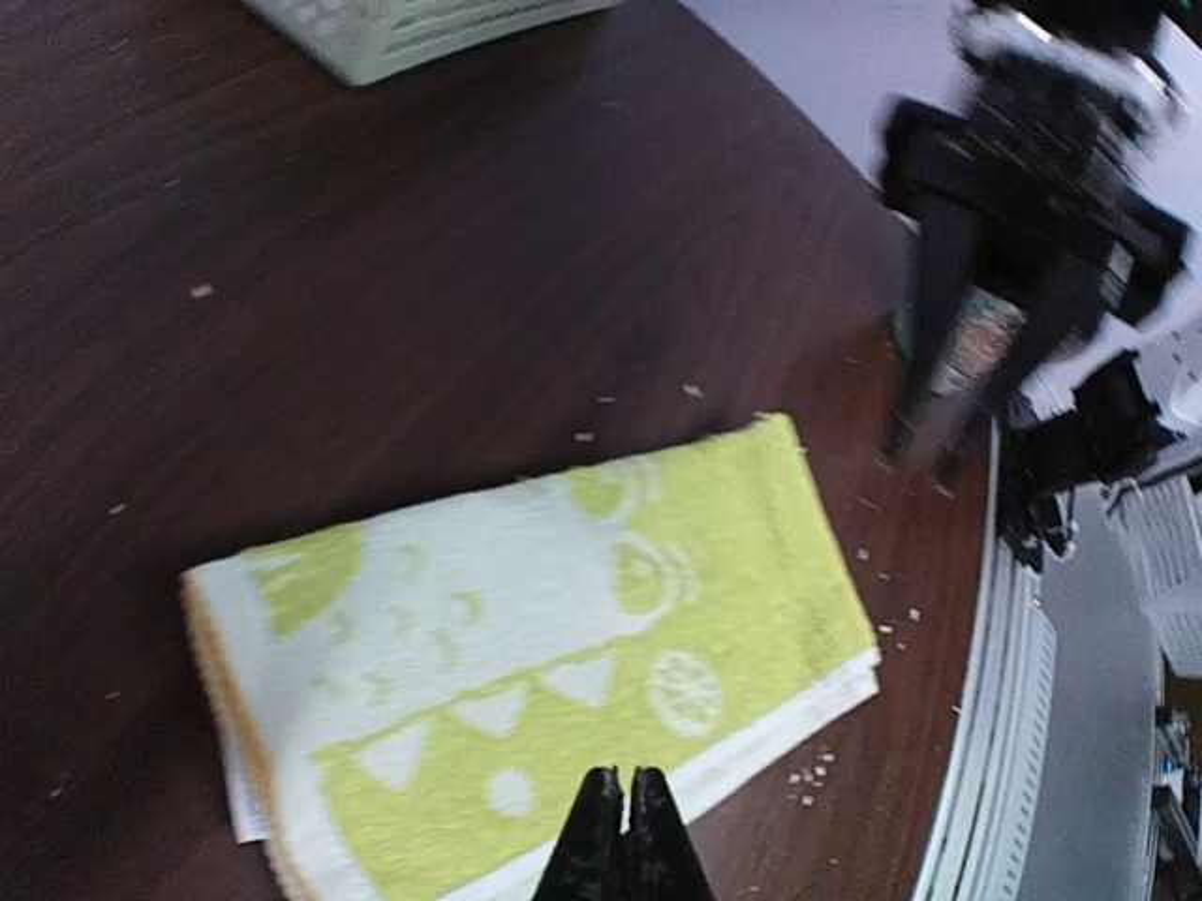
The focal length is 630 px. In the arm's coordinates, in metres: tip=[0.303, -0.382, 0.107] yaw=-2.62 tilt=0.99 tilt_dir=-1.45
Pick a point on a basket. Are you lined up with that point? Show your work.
Basket: pixel (365, 38)
Going straight down, the gripper lands at: (464, 772)
Offset right in the image ≈ -0.094 m
Offset up in the image ≈ 0.268 m
Image right, in the arm's axes = (cos(yaw), sin(yaw)) = (cos(-2.62), sin(-2.62)) = (-0.867, -0.498)
Image up, in the arm's axes = (-sin(yaw), cos(yaw)) = (0.498, -0.867)
Move = offset right × image right + offset up × image up = -0.094 × (-0.867, -0.498) + 0.268 × (0.498, -0.867) = (0.215, -0.186) m
New position = tip + move = (0.303, -0.382) + (0.215, -0.186) = (0.518, -0.568) m
Distance to move = √(0.215² + (-0.186)²) = 0.284 m
Lined up (within 0.02 m)? 0.284 ≥ 0.02, so no
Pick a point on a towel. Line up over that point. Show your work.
Towel: pixel (419, 671)
Going straight down, the gripper lands at: (464, 772)
Offset right in the image ≈ -0.015 m
Offset up in the image ≈ 0.027 m
Image right, in the arm's axes = (cos(yaw), sin(yaw)) = (cos(-2.62), sin(-2.62)) = (-0.867, -0.498)
Image up, in the arm's axes = (-sin(yaw), cos(yaw)) = (0.498, -0.867)
Move = offset right × image right + offset up × image up = -0.015 × (-0.867, -0.498) + 0.027 × (0.498, -0.867) = (0.026, -0.016) m
New position = tip + move = (0.303, -0.382) + (0.026, -0.016) = (0.329, -0.398) m
Distance to move = √(0.026² + (-0.016)²) = 0.031 m
Lined up already (within 0.02 m)? 0.031 ≥ 0.02, so no
